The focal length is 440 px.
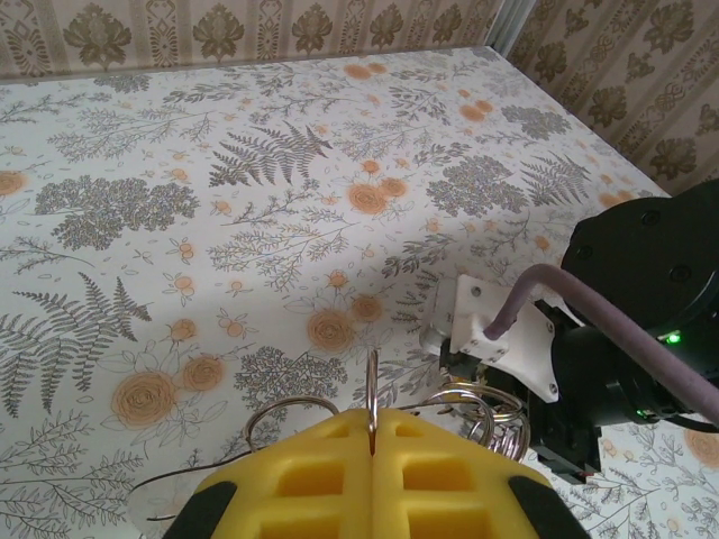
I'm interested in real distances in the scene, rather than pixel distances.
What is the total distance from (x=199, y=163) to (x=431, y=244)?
256 millimetres

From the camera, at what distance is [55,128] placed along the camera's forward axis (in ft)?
1.405

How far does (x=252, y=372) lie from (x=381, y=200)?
0.798 feet

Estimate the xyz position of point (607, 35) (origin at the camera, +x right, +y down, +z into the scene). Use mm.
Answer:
(410, -395, 727)

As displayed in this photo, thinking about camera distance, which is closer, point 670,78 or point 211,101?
point 211,101

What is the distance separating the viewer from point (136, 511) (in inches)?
10.31

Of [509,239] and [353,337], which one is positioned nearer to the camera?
[353,337]

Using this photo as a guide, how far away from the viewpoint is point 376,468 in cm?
6.7

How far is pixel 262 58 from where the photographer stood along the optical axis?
631 millimetres

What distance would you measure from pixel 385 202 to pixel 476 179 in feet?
0.479

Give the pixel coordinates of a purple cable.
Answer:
[584,304]

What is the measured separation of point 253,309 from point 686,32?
29.18 inches

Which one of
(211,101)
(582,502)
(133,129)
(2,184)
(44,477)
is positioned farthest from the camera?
(211,101)

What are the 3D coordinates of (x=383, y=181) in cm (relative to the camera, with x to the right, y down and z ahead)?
(2.4, -10.3, 50.8)

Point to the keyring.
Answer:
(371, 383)

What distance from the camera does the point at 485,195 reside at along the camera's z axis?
0.543 m

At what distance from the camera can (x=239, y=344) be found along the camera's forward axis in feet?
1.127

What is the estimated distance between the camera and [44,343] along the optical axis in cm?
30.6

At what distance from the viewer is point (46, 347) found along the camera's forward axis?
0.999 ft
